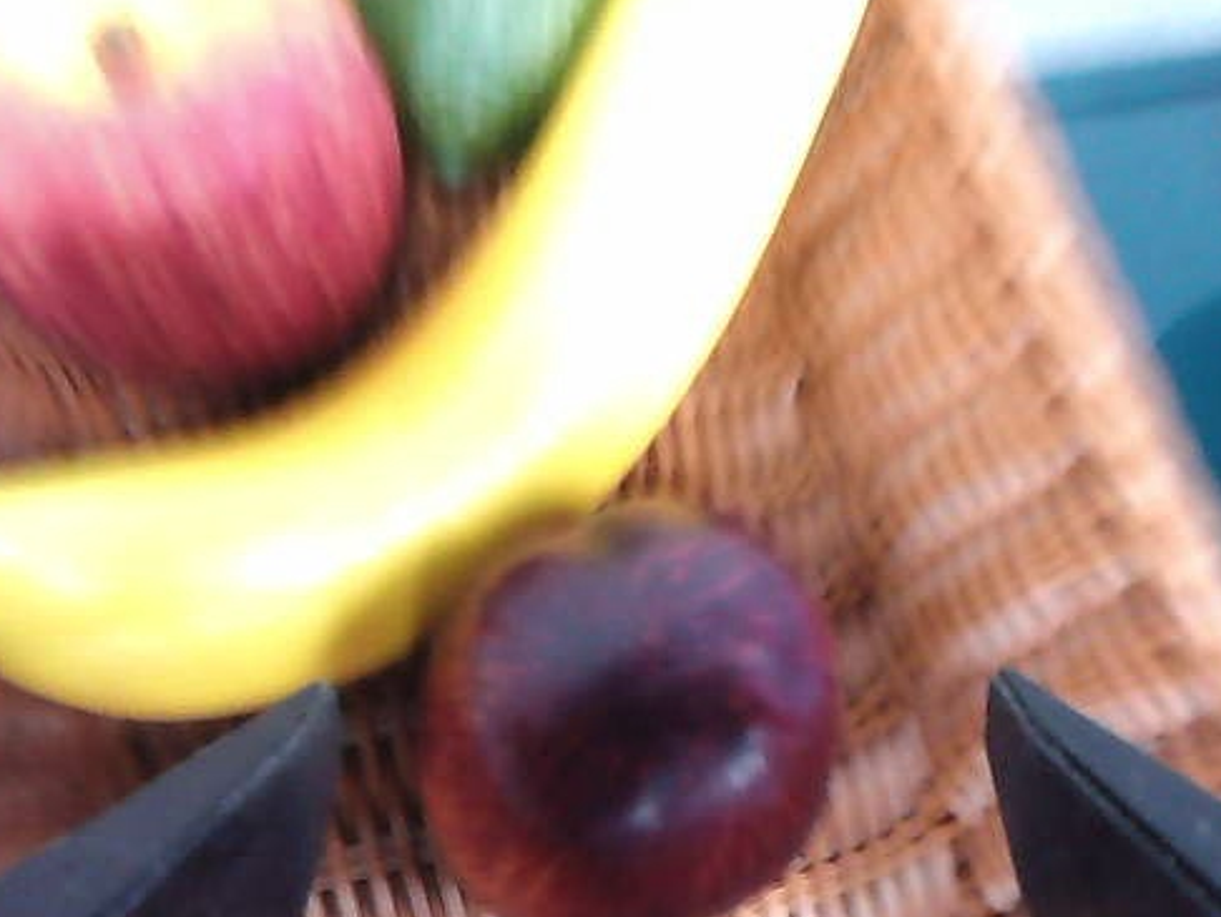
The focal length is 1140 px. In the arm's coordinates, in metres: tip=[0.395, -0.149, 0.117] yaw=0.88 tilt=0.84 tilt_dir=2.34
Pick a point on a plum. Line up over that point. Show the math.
Plum: pixel (626, 722)
Where the gripper would land: (657, 748)
Offset right in the picture ≈ -0.004 m
Offset up in the picture ≈ 0.003 m
Picture right, in the arm's axes = (cos(yaw), sin(yaw)) = (cos(0.88), sin(0.88)) = (0.637, 0.771)
Picture up, in the arm's axes = (-sin(yaw), cos(yaw)) = (-0.771, 0.637)
Move = offset right × picture right + offset up × picture up = -0.004 × (0.637, 0.771) + 0.003 × (-0.771, 0.637) = (-0.005, -0.001) m
Target = tip + move = (0.395, -0.149) + (-0.005, -0.001) = (0.390, -0.150) m
Distance to move = √((-0.005)² + (-0.001)²) = 0.005 m
Lined up before the move (within 0.02 m)? 0.005 < 0.02, so yes
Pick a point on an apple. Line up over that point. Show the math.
Apple: pixel (131, 109)
Where the gripper would land: (657, 748)
Offset right in the picture ≈ -0.074 m
Offset up in the picture ≈ 0.084 m
Picture right, in the arm's axes = (cos(yaw), sin(yaw)) = (cos(0.88), sin(0.88)) = (0.637, 0.771)
Picture up, in the arm's axes = (-sin(yaw), cos(yaw)) = (-0.771, 0.637)
Move = offset right × picture right + offset up × picture up = -0.074 × (0.637, 0.771) + 0.084 × (-0.771, 0.637) = (-0.112, -0.004) m
Target = tip + move = (0.395, -0.149) + (-0.112, -0.004) = (0.283, -0.153) m
Distance to move = √((-0.112)² + (-0.004)²) = 0.112 m
Lined up before the move (within 0.02 m)? 0.112 ≥ 0.02, so no
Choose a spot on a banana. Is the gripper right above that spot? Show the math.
Banana: pixel (523, 307)
Where the gripper would land: (657, 748)
Offset right in the picture ≈ -0.019 m
Offset up in the picture ≈ 0.072 m
Picture right, in the arm's axes = (cos(yaw), sin(yaw)) = (cos(0.88), sin(0.88)) = (0.637, 0.771)
Picture up, in the arm's axes = (-sin(yaw), cos(yaw)) = (-0.771, 0.637)
Move = offset right × picture right + offset up × picture up = -0.019 × (0.637, 0.771) + 0.072 × (-0.771, 0.637) = (-0.068, 0.031) m
Target = tip + move = (0.395, -0.149) + (-0.068, 0.031) = (0.327, -0.118) m
Distance to move = √((-0.068)² + 0.031²) = 0.075 m
Lined up (within 0.02 m)? 0.075 ≥ 0.02, so no
